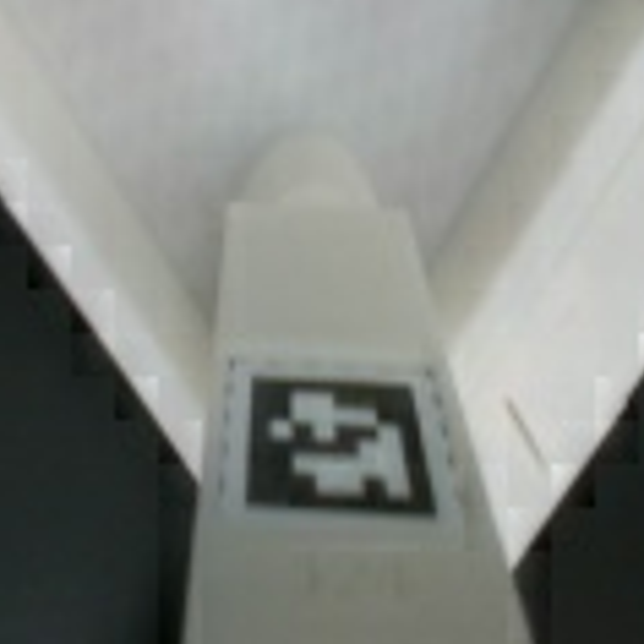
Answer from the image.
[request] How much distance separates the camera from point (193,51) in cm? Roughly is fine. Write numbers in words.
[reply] Seventeen centimetres
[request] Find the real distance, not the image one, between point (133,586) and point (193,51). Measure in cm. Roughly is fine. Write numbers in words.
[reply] Seven centimetres
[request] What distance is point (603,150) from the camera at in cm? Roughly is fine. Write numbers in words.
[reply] Sixteen centimetres
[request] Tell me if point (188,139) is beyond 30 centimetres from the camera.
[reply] No
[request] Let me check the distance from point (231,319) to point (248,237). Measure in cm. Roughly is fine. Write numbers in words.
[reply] Two centimetres
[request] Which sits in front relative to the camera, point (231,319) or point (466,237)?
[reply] Point (231,319)
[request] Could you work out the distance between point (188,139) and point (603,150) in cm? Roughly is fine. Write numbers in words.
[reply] Eight centimetres
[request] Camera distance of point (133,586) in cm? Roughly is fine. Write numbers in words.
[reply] Twenty centimetres
